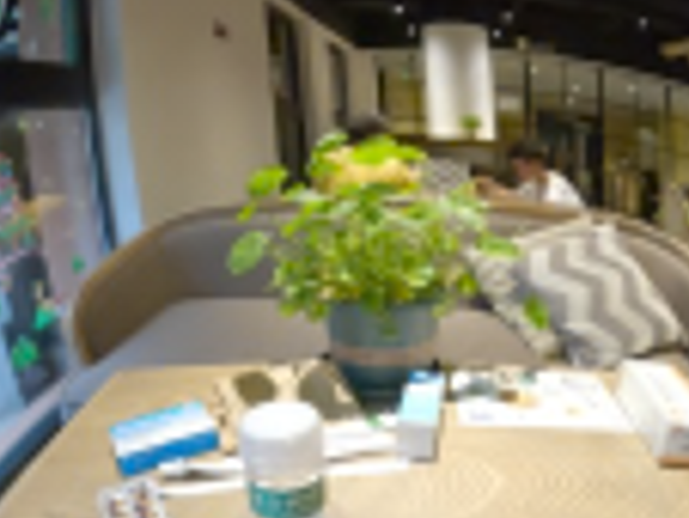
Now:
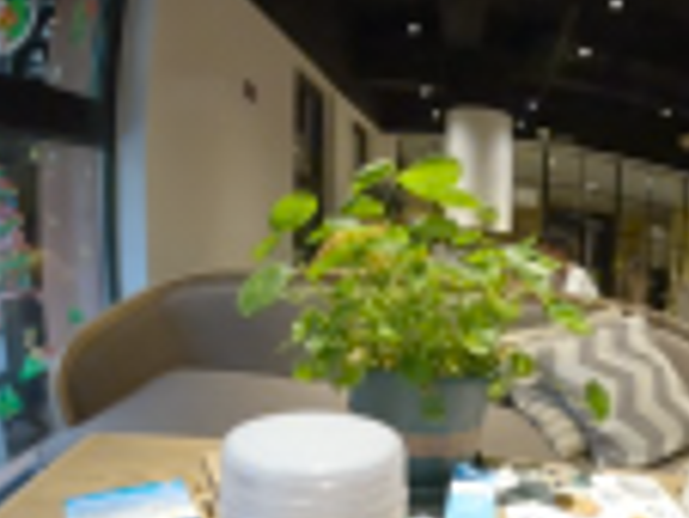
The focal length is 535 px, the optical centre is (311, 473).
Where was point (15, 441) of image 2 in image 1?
[28, 388]
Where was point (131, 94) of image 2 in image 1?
[106, 54]
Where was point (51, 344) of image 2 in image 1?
[59, 294]
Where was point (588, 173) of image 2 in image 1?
[571, 81]
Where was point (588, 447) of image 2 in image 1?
[563, 347]
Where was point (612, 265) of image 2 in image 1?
[602, 167]
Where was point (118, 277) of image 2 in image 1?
[114, 223]
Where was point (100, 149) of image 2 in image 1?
[83, 109]
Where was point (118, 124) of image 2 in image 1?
[98, 84]
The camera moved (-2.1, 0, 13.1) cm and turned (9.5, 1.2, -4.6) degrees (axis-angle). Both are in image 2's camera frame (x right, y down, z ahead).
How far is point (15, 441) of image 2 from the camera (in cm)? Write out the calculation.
Same point in image 1: (28, 388)
Lens distortion: too large to triangulate
Estimated depth ≈ 125.5 cm
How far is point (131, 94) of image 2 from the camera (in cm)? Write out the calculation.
Same point in image 1: (106, 54)
Lens distortion: too large to triangulate
Estimated depth ≈ 135.3 cm
